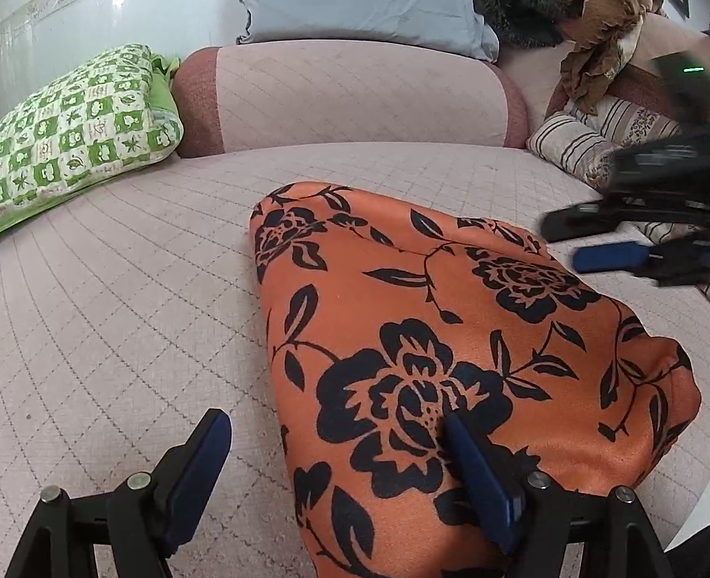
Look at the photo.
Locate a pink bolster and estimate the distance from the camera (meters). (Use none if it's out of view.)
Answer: (x=353, y=97), 0.536 metres
